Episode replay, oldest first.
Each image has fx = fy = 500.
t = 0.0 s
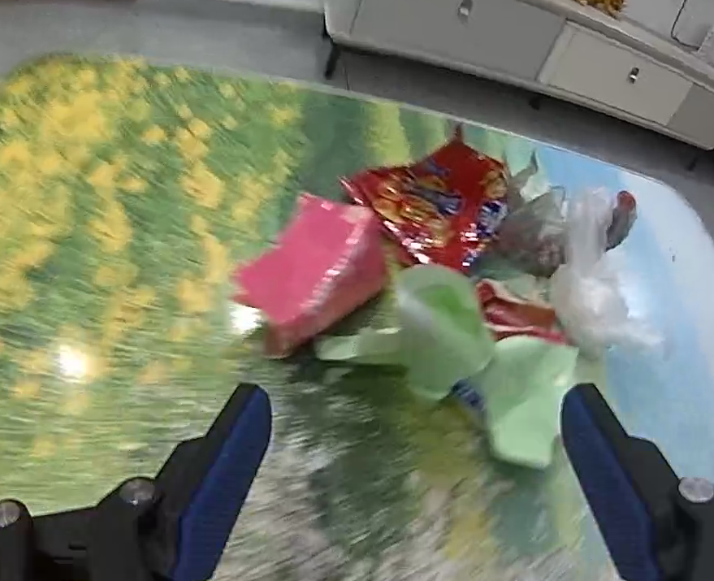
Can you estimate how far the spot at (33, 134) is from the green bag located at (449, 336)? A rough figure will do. Roughly 26 cm.
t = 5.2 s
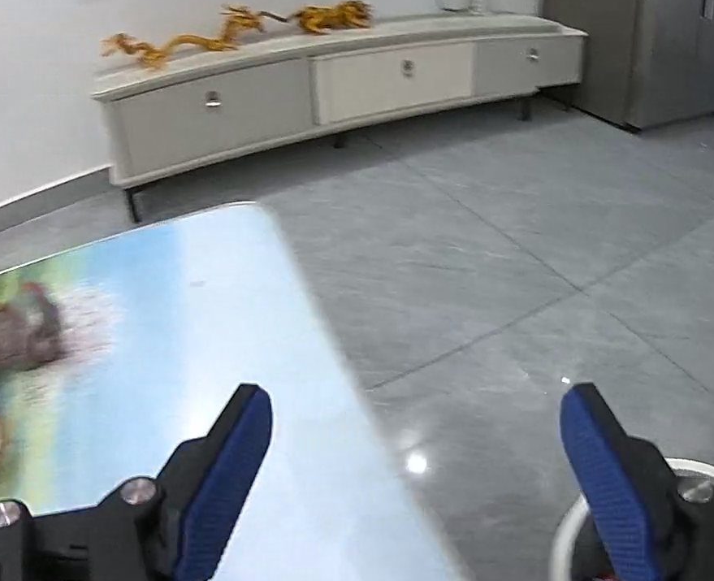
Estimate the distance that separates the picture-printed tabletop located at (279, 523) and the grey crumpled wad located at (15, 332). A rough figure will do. Roughly 23 cm.
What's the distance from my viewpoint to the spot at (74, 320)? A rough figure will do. Roughly 34 cm.
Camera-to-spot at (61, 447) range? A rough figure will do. Roughly 25 cm.
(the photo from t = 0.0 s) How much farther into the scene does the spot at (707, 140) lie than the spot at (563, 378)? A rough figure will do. Roughly 135 cm.
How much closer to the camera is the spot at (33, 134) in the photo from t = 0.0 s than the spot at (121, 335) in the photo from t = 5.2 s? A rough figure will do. 8 cm.
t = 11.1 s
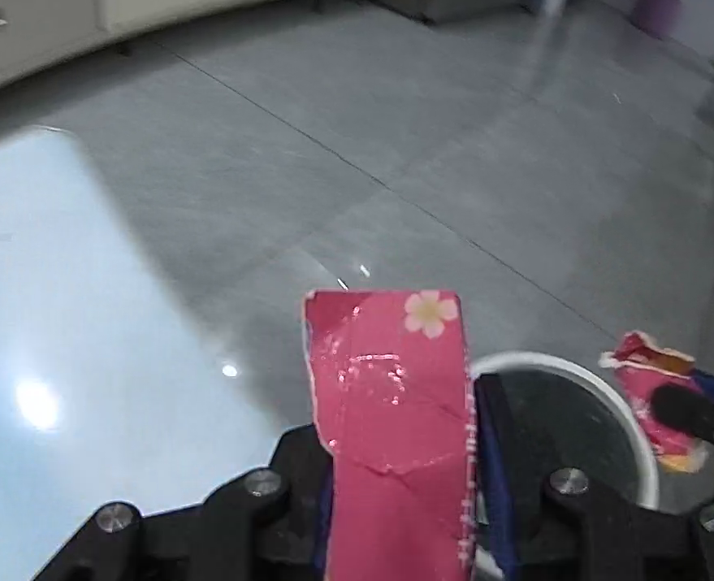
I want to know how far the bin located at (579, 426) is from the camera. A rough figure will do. Roughly 51 cm.
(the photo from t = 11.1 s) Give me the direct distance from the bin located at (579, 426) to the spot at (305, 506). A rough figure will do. Roughly 51 cm.
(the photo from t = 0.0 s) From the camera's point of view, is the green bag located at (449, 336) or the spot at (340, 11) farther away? The spot at (340, 11).
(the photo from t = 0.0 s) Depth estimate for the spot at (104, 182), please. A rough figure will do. Roughly 23 cm.
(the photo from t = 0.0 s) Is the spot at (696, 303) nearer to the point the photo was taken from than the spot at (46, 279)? No.
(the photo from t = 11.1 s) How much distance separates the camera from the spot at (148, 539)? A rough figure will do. Roughly 7 cm.
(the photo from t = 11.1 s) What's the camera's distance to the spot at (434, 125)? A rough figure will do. Roughly 128 cm.
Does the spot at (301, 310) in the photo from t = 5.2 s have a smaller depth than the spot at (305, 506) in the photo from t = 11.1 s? No.
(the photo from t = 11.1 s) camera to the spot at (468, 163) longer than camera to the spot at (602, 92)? No.
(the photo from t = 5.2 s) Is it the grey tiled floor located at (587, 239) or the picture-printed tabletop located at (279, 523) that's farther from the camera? The grey tiled floor.
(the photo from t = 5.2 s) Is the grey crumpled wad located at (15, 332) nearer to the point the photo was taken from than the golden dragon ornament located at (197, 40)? Yes.
